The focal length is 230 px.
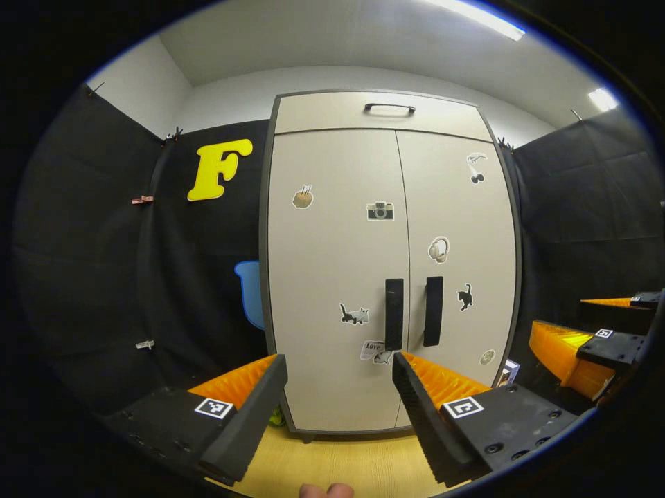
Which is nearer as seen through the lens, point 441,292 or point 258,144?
point 441,292

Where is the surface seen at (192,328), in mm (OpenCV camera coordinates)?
(-599, 383, 753)

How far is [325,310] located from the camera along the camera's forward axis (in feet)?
1.244

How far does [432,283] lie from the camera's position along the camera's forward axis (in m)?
0.338

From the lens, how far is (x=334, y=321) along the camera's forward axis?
378mm

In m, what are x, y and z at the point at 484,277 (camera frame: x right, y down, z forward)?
(0.302, 0.062, 0.363)

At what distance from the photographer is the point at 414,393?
0.085m

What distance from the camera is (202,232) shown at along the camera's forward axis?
771 millimetres

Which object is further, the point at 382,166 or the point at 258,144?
the point at 258,144

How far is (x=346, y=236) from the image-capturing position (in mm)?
383

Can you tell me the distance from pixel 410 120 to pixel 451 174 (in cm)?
17.0

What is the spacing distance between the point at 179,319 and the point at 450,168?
1.107 m

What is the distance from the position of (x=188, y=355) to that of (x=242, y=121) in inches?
49.08

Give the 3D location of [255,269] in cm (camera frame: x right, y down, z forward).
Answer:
(-28.3, 8.5, 78.2)

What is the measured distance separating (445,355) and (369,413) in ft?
0.774

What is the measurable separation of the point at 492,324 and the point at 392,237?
30.5 centimetres

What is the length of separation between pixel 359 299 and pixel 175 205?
86.6cm

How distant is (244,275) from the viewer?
30.87 inches

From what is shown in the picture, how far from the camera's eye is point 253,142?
2.634 feet

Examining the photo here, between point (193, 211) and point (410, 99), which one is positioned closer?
point (410, 99)

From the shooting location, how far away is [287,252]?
0.386 m
